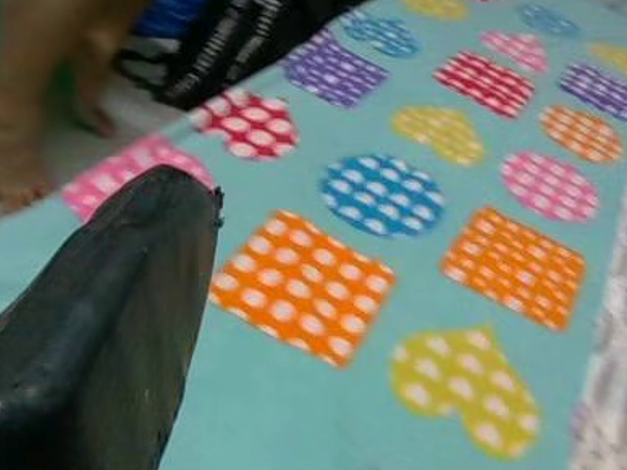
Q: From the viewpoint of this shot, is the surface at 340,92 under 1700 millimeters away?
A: Yes.
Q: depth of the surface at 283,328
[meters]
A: 0.536 meters from the camera.
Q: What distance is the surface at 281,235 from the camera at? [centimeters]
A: It's roughly 61.5 centimeters from the lens.
